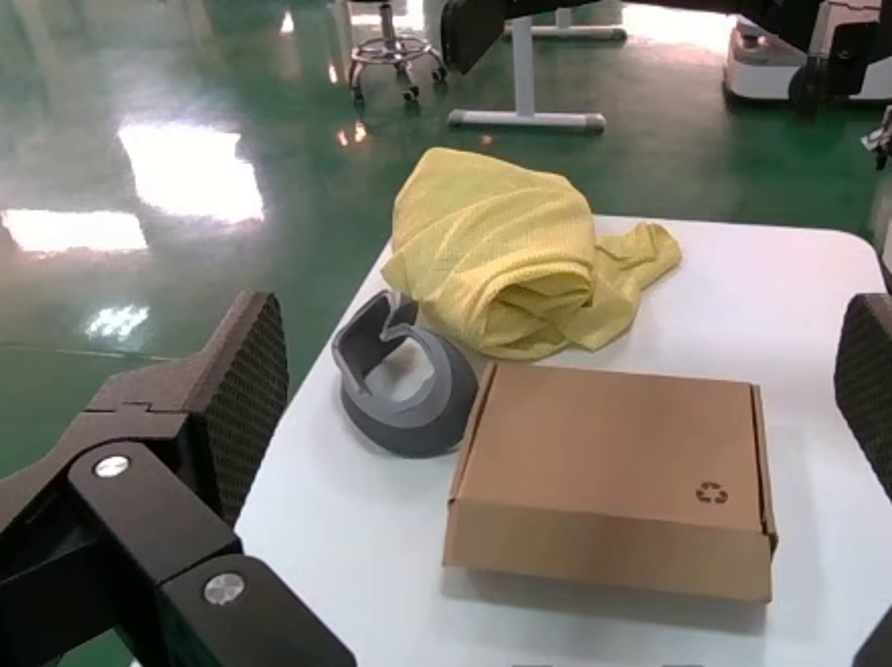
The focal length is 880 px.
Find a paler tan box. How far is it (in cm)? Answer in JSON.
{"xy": [613, 469], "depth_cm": 67.8}
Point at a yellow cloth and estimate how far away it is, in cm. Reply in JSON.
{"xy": [524, 255], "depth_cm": 93.1}
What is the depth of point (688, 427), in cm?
72.3
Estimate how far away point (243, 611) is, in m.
0.083
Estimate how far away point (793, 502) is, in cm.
70.9
